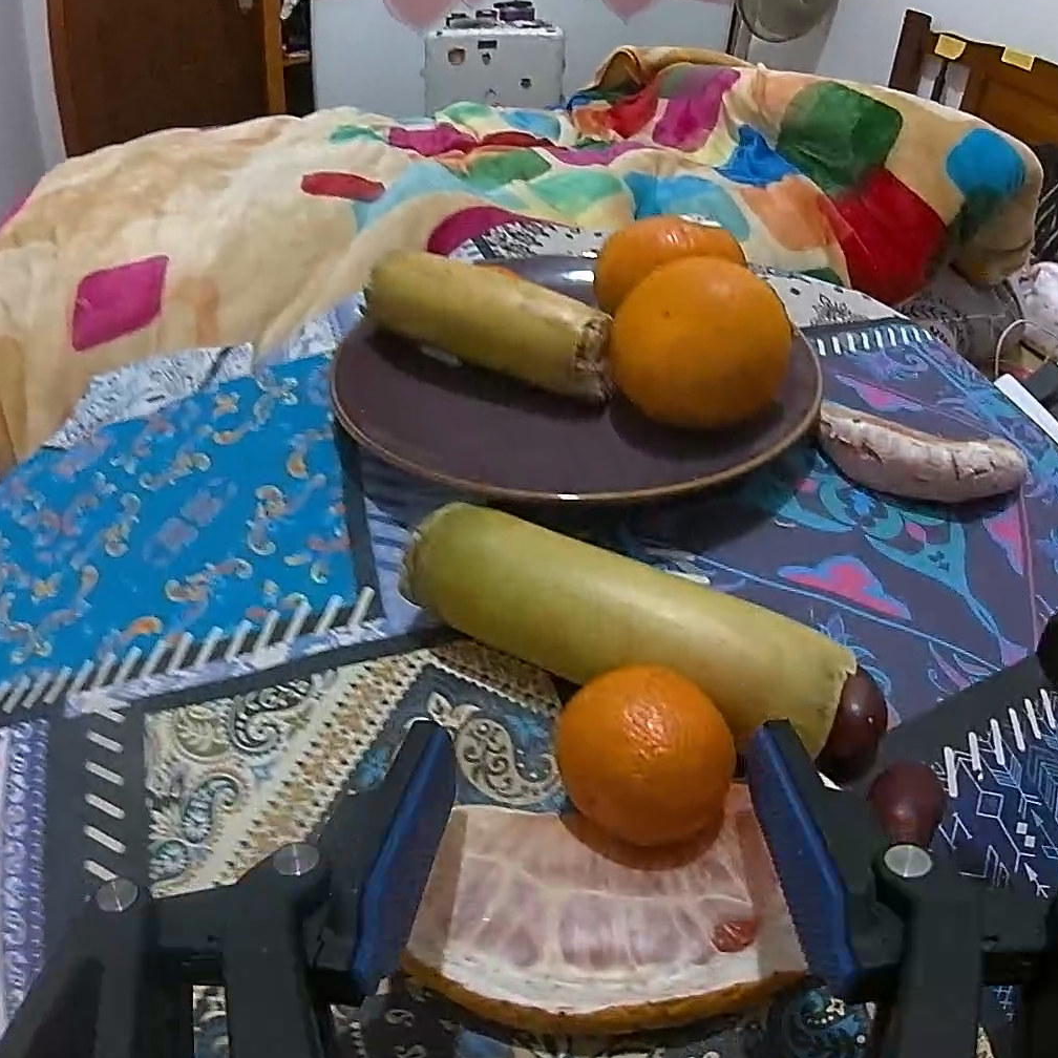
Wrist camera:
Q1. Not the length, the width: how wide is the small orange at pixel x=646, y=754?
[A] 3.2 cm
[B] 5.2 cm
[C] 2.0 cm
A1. A

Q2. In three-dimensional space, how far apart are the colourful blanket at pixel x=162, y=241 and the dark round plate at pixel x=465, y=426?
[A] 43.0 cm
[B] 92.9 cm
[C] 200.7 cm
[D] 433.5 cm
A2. A

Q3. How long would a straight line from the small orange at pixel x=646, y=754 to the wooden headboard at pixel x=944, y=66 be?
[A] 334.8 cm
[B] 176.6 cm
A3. B

